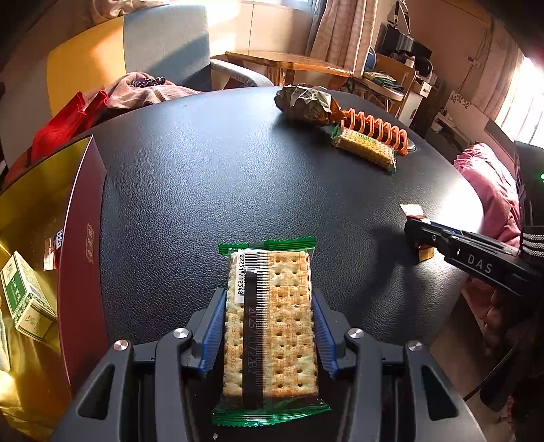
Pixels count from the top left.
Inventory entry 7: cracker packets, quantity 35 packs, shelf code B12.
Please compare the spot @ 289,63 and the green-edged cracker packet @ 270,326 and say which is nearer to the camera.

The green-edged cracker packet

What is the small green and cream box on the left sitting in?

A gold-coloured container

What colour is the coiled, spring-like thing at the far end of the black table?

The coiled thing is orange.

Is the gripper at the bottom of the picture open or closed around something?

It is closed around a packet of crackers.

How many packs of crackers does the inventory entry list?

35 packs

